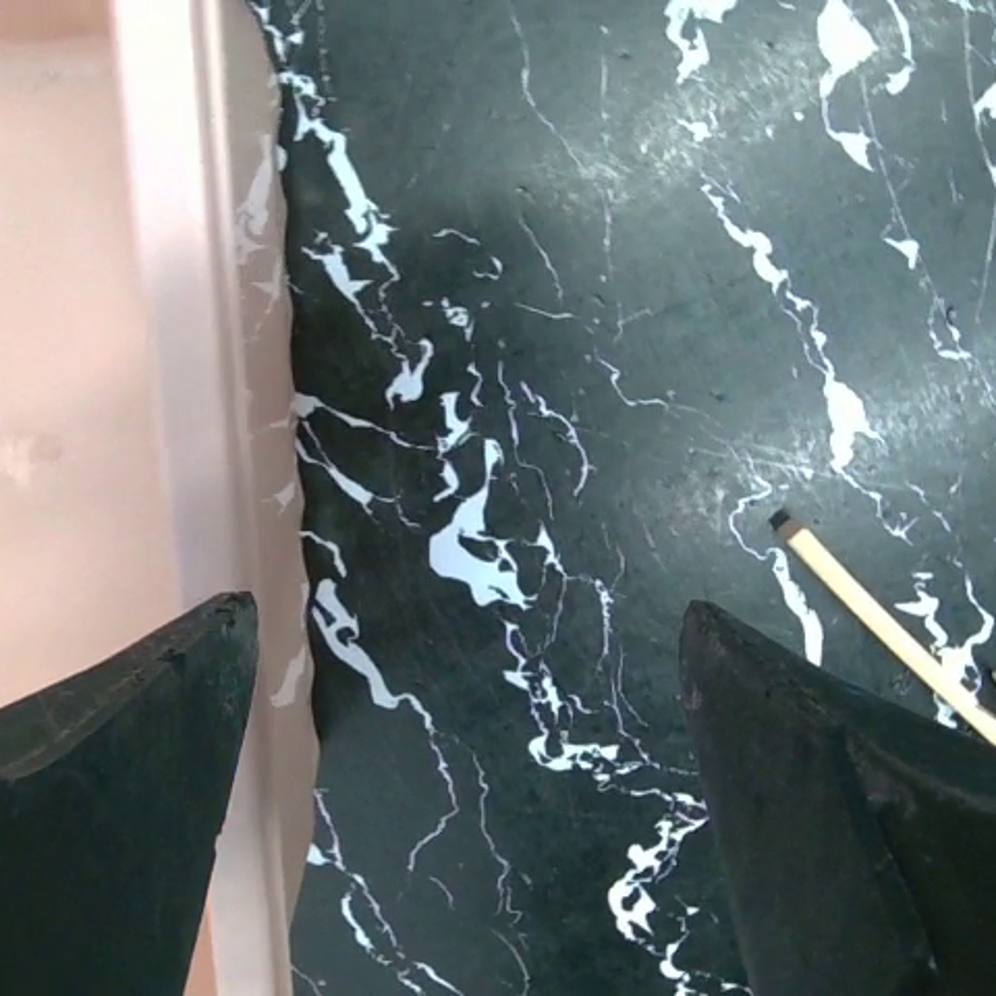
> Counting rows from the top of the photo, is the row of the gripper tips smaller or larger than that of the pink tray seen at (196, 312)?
The row number is larger for the gripper tips.
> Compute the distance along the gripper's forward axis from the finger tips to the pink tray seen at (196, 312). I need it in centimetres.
About 2.7 cm along the axis.
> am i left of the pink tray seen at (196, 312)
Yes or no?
no
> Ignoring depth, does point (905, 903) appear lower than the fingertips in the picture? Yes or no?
Yes.
